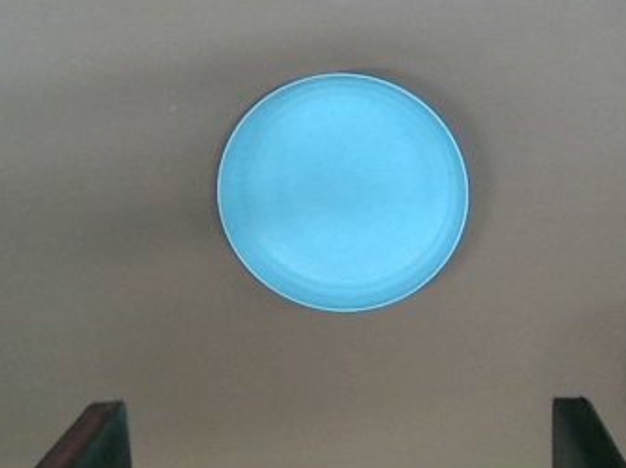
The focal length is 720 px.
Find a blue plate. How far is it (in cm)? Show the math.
Pixel: (342, 192)
Endpoints: (216, 192), (469, 192)
Apparent span = 469 − 216 = 253 px
Real span ≈ 20.4 cm
Distance = focal length × real span / apparent span = 720 × 20.4 / 253 = 58.1 cm
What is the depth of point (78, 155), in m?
0.590
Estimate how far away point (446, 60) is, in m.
0.567
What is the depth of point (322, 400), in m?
0.645
